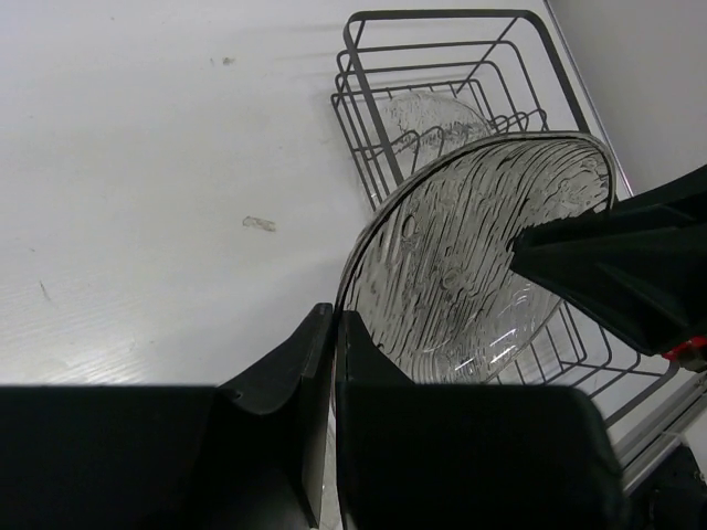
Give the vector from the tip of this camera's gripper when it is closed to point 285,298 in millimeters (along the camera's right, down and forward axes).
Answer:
(-56, 10, 245)

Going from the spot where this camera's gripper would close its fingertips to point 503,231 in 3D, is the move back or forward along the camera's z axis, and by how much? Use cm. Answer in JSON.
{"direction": "forward", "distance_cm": 5.4}

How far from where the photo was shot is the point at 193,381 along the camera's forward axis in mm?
349

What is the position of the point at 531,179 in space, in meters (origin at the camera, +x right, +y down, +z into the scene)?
(0.078, -0.039, 0.188)

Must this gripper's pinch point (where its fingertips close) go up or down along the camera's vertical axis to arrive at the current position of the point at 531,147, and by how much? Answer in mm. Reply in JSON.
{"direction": "up", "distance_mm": 67}

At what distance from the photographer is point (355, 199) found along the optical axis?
44.6cm

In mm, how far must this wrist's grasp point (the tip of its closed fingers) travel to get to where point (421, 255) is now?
56

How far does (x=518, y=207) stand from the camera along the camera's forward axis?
0.644 feet

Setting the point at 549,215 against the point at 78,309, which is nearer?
the point at 549,215

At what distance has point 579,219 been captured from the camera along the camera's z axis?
0.681 ft

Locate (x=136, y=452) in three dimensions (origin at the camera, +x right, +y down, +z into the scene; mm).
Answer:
(-15, 13, 31)

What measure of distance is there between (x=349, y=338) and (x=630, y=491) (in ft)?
1.872

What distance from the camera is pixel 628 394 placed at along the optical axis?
1.818ft

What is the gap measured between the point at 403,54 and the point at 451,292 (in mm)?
409

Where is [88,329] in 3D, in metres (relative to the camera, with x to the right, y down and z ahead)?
(-0.201, 0.046, 0.326)

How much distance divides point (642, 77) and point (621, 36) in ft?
0.236

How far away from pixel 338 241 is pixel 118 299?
7.84 inches

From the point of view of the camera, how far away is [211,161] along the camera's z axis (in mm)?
393

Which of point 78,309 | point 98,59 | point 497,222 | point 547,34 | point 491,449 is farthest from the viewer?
point 547,34

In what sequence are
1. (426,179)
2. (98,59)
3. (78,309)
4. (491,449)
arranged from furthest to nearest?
(98,59) → (78,309) → (426,179) → (491,449)

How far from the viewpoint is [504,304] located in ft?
0.751

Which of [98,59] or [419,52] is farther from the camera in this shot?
[419,52]

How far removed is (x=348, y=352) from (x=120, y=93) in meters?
0.379

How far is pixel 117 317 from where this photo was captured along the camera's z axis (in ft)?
1.101

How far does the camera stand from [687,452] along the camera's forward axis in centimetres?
56.3

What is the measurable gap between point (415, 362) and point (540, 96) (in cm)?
54.2

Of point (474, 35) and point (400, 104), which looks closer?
point (400, 104)
